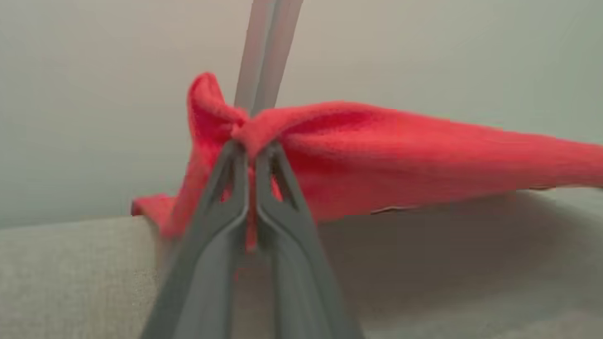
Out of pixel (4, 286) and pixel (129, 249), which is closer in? pixel (4, 286)
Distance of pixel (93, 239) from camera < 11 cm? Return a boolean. false
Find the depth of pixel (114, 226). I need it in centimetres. 25.0 cm
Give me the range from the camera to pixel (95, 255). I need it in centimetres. 23.1 cm
